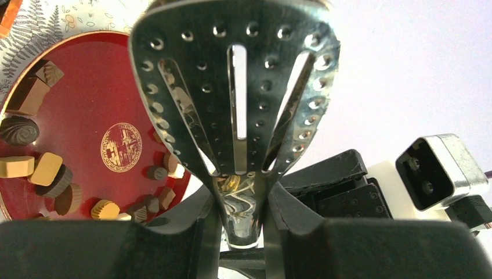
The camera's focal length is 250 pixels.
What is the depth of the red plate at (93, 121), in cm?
30.0
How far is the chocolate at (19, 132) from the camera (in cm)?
23.3
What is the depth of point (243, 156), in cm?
8.2
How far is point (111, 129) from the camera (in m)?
0.333
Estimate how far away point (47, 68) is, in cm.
24.4
